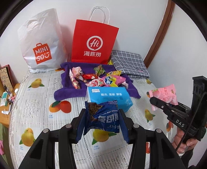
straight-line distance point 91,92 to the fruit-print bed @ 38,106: 20.5 cm.
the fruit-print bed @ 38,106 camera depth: 21.7 cm.
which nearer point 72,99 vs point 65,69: Point 72,99.
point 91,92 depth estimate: 25.5 cm.
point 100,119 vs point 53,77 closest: Point 100,119.
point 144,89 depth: 46.1 cm.
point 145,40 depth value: 52.9 cm.
